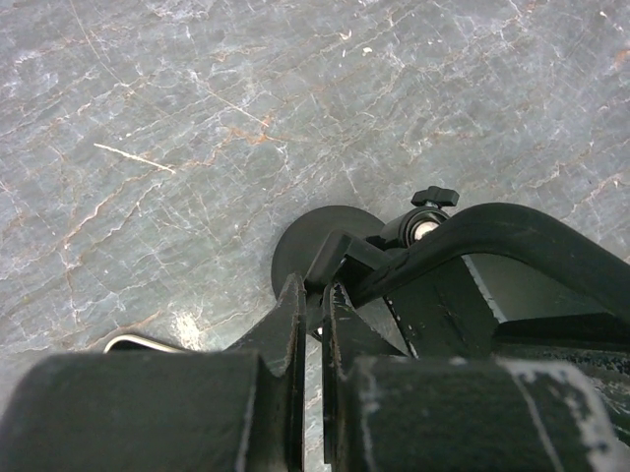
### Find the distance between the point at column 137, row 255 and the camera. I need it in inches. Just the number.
12.1

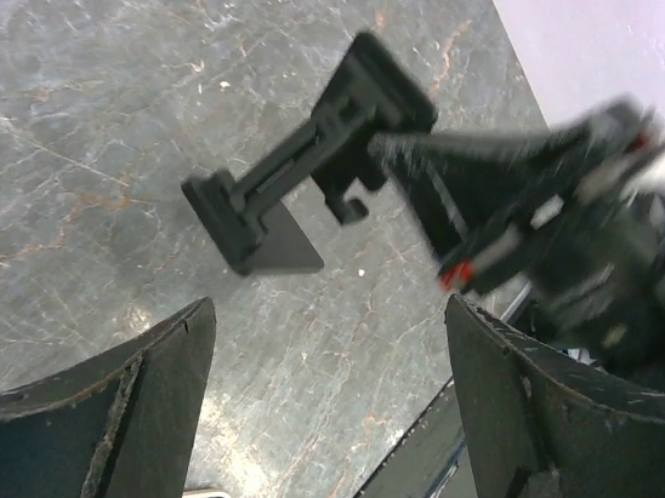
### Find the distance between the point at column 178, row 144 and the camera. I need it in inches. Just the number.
14.1

